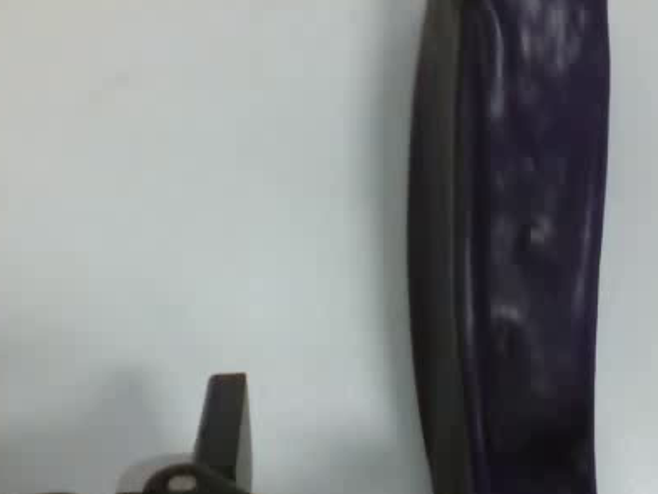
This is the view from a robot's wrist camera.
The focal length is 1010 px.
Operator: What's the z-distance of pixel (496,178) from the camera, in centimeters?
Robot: 20.8
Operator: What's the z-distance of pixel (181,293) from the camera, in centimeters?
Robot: 22.2
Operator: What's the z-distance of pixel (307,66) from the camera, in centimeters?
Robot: 23.9
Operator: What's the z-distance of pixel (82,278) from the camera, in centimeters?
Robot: 22.0
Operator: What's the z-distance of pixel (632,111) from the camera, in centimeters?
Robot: 24.9
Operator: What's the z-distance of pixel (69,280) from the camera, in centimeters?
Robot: 22.0
